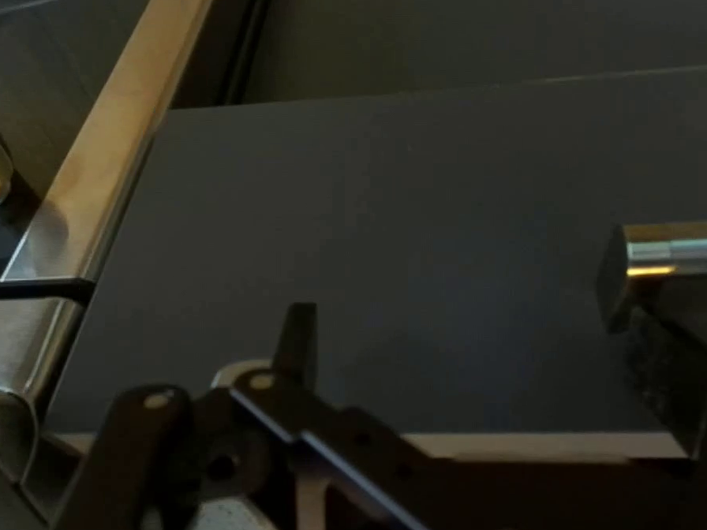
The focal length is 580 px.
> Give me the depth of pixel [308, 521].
Maybe 10.0 centimeters.
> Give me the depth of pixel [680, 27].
Maybe 36.5 centimeters.
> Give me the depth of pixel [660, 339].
Maybe 14.2 centimeters.
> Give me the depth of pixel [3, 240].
Maybe 24.0 centimeters.
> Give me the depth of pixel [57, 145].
Maybe 30.2 centimeters.
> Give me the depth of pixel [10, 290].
Maybe 22.2 centimeters.
